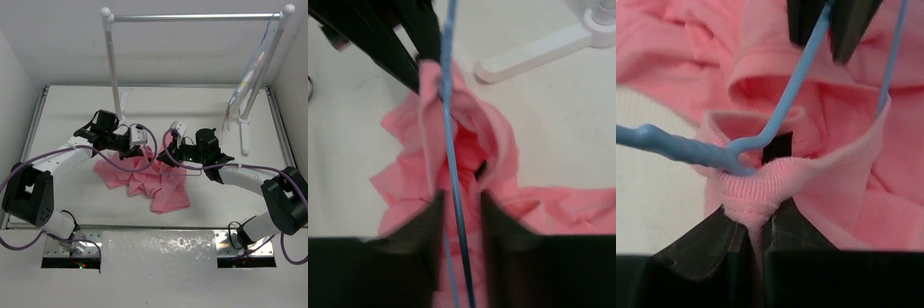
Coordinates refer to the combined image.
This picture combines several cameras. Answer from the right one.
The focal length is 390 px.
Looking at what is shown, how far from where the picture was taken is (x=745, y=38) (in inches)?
8.64

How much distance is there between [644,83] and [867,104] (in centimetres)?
16.7

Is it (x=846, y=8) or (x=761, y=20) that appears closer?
(x=846, y=8)

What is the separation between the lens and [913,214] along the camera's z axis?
225 mm

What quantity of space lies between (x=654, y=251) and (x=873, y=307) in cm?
27.1

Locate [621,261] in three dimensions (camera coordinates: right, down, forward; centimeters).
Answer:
(-1.4, 1.0, 3.7)

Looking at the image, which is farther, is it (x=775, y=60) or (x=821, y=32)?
(x=775, y=60)

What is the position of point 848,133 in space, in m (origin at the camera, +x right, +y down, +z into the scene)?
(0.048, -0.013, 0.239)

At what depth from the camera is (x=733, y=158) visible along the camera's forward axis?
0.11 metres

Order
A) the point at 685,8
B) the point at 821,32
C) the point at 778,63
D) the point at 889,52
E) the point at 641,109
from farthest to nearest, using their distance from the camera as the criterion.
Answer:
the point at 641,109 → the point at 685,8 → the point at 889,52 → the point at 778,63 → the point at 821,32

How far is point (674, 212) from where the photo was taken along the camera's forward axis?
283 millimetres

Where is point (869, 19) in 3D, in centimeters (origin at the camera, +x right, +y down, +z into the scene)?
(3.3, -4.4, 12.8)

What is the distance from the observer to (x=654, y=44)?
28.8cm

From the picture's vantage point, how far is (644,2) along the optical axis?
273 millimetres

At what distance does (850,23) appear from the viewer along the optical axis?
0.13 metres

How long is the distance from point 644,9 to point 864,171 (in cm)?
18.8

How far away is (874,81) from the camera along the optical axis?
0.748ft

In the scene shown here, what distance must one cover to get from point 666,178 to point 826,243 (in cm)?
21.9

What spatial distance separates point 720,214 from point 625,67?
0.746 feet

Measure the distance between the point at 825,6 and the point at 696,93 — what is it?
15.9 centimetres

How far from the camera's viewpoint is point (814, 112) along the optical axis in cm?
24.4

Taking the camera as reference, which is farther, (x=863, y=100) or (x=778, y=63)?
(x=863, y=100)

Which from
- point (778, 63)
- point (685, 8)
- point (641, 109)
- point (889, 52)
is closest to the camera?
point (778, 63)
